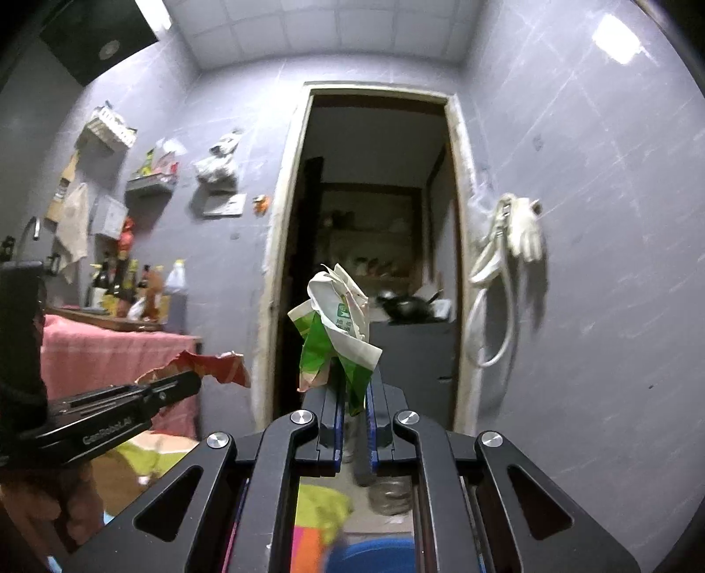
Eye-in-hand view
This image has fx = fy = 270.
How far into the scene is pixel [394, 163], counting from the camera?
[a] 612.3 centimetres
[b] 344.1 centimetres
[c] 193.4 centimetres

c

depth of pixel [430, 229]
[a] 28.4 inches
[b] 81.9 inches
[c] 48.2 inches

b

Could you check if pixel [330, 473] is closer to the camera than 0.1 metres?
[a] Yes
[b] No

a

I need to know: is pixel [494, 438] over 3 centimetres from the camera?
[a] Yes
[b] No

a

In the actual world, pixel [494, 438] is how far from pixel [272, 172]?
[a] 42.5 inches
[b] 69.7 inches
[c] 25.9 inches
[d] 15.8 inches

a

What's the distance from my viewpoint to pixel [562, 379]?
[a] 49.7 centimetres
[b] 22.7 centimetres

a

